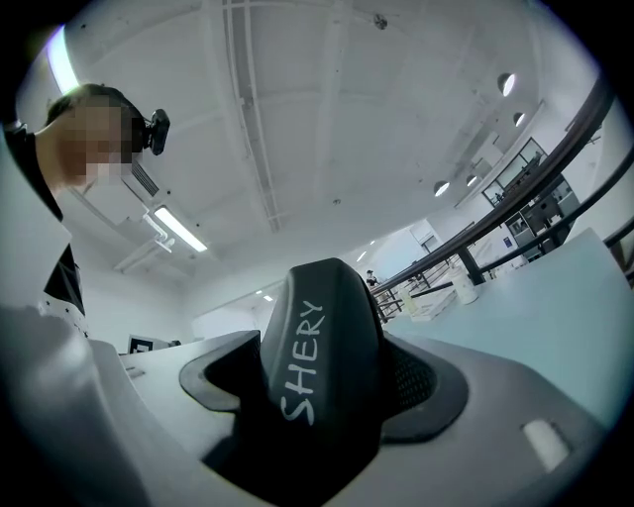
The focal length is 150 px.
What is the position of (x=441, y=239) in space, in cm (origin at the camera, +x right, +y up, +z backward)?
(454.7, 67.8, -450.5)

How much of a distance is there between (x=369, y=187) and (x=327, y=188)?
1.453 meters

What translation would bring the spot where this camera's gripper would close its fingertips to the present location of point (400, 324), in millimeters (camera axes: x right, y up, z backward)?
(537, -365, -718)

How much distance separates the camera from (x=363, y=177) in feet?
11.998

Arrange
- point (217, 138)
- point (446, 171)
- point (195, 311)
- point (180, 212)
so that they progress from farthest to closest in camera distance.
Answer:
1. point (446, 171)
2. point (195, 311)
3. point (180, 212)
4. point (217, 138)

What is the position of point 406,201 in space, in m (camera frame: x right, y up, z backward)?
(3.111, 1.938, -4.528)

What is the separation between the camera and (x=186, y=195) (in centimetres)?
192.3

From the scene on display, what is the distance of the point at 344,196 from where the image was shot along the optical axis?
13.618 feet

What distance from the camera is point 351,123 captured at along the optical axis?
7.279 ft

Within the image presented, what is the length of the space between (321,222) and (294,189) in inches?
46.99

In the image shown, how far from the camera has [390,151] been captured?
3065 millimetres

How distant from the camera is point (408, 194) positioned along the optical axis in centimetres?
459.8

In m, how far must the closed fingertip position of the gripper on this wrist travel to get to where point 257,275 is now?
3.739

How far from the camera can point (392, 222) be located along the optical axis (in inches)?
169.66

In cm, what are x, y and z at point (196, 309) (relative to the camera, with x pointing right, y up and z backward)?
(-299.9, -129.8, -306.9)

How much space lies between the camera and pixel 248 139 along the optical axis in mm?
1615

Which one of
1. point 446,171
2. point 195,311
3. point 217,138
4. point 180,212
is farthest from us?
point 446,171

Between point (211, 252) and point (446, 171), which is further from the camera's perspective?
point (446, 171)

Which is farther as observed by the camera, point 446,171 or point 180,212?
point 446,171

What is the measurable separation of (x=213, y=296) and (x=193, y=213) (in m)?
2.063

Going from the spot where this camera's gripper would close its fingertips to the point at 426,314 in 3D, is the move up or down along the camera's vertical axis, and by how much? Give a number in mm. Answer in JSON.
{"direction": "down", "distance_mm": 235}

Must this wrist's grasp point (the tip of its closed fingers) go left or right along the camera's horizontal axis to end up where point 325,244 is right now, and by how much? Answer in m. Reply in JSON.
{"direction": "right", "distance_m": 0.249}

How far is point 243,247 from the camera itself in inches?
142.31

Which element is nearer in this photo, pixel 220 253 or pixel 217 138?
pixel 217 138

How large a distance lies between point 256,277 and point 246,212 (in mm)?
1566

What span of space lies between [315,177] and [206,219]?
2.449 meters

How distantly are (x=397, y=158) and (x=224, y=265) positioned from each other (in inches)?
211.59
